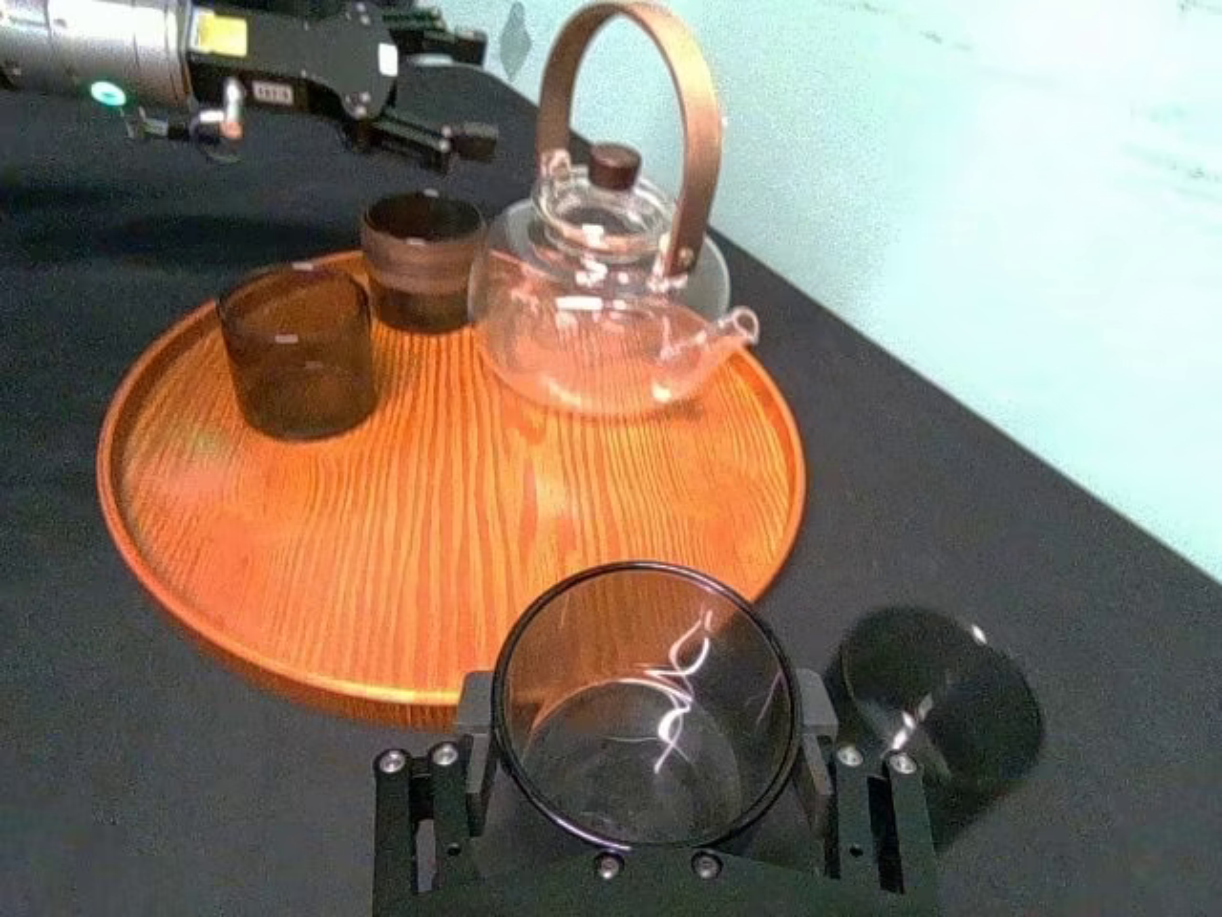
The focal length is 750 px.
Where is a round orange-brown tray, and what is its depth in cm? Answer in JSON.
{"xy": [449, 516], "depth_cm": 33.7}
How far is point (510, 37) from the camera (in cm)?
81.5
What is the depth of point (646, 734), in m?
0.197
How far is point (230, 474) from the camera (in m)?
0.334
